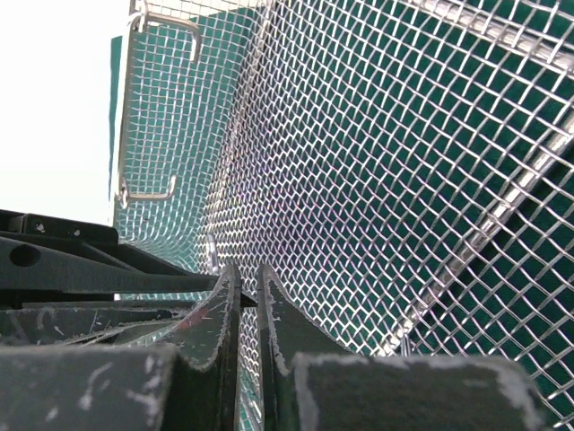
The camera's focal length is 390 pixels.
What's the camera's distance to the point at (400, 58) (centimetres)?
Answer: 13.1 centimeters.
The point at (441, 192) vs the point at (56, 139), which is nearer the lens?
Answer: The point at (441, 192).
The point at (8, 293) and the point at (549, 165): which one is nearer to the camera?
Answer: The point at (549, 165).
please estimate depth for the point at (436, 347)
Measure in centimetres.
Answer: 12.2 centimeters.
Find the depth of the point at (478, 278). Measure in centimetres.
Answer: 11.1 centimeters.
